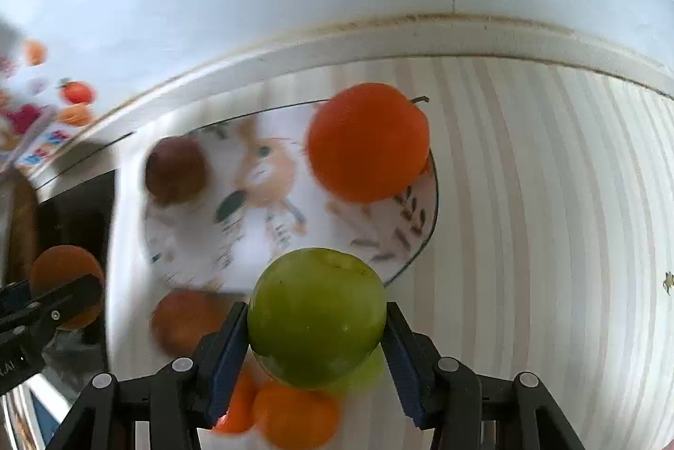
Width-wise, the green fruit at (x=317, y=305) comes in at 4.8 centimeters.
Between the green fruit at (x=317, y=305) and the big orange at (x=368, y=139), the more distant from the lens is the big orange.
